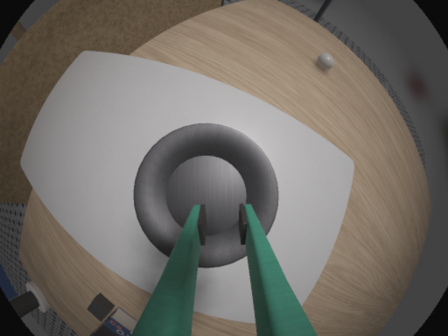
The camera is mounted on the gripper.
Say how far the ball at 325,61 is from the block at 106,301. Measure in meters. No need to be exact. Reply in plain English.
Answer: roughly 0.60 metres
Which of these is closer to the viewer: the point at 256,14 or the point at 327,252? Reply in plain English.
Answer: The point at 327,252 is closest.
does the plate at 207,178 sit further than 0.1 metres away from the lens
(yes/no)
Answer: yes
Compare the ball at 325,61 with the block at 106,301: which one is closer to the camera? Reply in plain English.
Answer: The block is closest.
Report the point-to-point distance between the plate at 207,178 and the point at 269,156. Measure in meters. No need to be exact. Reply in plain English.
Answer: Looks like 0.09 metres.
